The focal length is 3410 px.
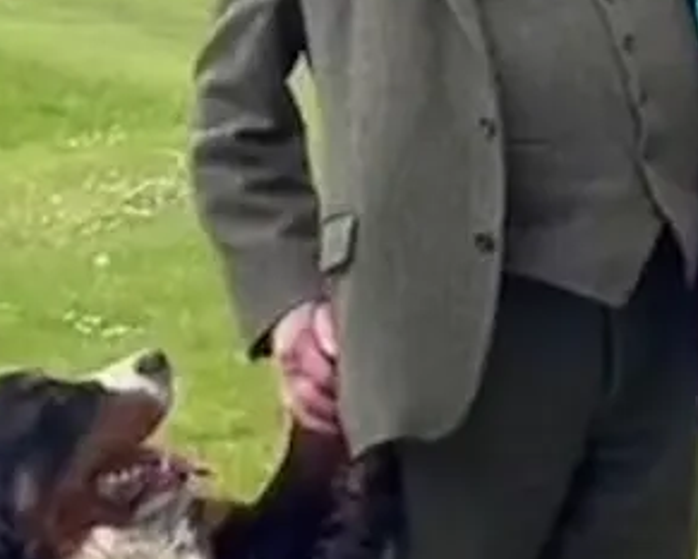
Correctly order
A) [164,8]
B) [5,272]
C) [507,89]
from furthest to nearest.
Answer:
[164,8] → [5,272] → [507,89]

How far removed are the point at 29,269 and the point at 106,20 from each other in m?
7.52

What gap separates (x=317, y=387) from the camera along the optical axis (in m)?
4.75

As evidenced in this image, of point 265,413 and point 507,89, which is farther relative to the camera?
point 265,413

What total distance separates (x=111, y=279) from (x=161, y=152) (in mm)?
2970

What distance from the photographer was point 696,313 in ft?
15.7

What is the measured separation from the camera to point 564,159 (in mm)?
4593

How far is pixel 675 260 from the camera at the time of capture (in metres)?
4.72

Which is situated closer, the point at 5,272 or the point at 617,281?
the point at 617,281

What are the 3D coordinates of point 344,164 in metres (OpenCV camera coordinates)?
(-0.01, -0.16, 4.64)

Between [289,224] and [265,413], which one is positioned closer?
[289,224]

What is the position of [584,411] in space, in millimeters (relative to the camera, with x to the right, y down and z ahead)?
(325, 182, 4722)

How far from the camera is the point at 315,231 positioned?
4726 millimetres

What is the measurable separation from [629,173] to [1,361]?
235 inches

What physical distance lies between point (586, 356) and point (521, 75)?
1.35ft

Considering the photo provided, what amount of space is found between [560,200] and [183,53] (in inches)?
535

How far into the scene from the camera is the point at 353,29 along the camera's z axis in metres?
4.59

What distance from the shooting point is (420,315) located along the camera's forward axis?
4.58m

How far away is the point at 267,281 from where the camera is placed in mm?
4718

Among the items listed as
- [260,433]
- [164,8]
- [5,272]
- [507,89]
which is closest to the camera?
[507,89]

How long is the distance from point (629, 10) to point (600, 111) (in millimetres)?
146

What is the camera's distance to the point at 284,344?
15.6 ft

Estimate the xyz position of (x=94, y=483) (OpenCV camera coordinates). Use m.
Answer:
(-0.34, 0.27, 4.62)
